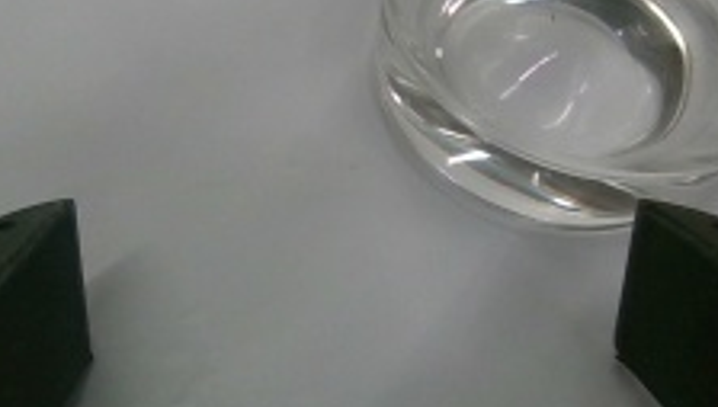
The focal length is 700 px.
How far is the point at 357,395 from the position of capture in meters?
0.107

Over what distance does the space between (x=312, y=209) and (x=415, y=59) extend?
3.4 cm

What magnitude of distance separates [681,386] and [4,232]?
8.2 centimetres

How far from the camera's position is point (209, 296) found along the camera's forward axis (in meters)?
0.110

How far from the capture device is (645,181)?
127mm

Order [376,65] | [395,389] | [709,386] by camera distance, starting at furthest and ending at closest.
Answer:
[376,65] > [395,389] > [709,386]

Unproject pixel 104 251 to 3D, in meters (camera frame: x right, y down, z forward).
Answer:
(-0.042, 0.008, 0.111)

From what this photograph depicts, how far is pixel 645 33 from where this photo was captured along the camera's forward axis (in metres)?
0.142

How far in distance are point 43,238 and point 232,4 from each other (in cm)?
7.6

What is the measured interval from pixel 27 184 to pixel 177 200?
0.085 feet

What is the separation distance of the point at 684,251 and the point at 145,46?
0.317ft

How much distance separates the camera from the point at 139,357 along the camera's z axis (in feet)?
0.342

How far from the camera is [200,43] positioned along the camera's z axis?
0.429 feet

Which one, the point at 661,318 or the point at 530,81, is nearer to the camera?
the point at 661,318

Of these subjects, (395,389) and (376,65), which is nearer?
(395,389)

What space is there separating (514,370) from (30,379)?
72 mm

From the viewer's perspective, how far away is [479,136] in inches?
4.90

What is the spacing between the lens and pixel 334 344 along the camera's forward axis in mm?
110

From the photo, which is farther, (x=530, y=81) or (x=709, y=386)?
(x=530, y=81)

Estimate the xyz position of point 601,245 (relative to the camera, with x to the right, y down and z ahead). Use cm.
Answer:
(4.1, 0.7, 12.4)

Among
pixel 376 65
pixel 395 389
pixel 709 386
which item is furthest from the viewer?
pixel 376 65

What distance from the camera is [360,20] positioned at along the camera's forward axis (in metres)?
0.138

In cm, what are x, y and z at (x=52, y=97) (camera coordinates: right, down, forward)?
(-5.6, -1.9, 12.2)
